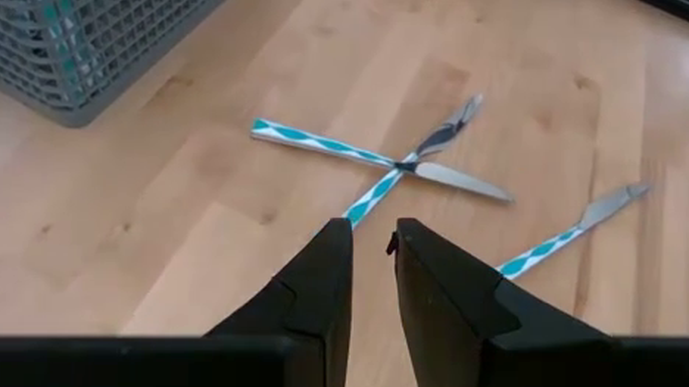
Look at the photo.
Along the viewing direction, how far away is the knife at (610, 205)?
(a) 36.5 inches
(b) 3.4 inches
(c) 16.6 inches
(d) 7.6 inches
c
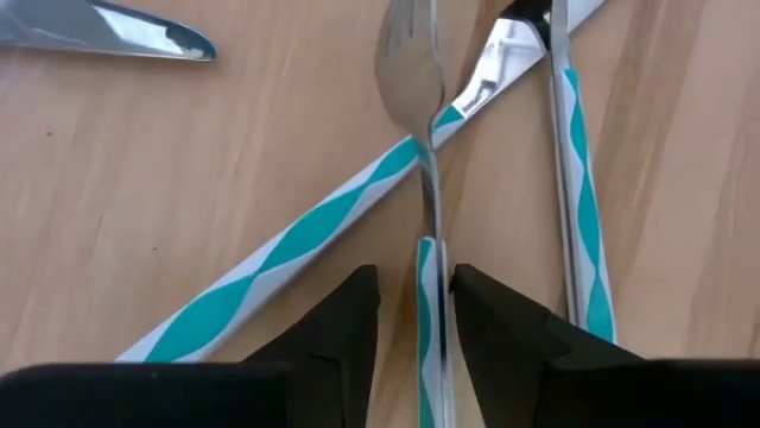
Along the viewing direction, how far away is the silverware at (83, 25)?
(a) 6.7 inches
(b) 13.5 inches
(c) 3.3 inches
c
